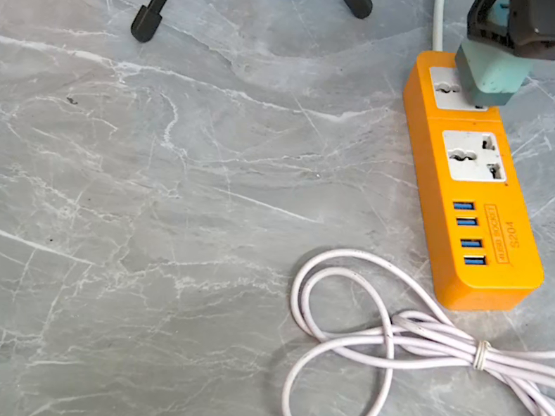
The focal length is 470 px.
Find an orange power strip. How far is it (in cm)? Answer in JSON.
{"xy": [477, 227], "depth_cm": 26.0}
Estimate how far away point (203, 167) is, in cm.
29.3
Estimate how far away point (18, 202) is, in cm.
26.8
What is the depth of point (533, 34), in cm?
18.2
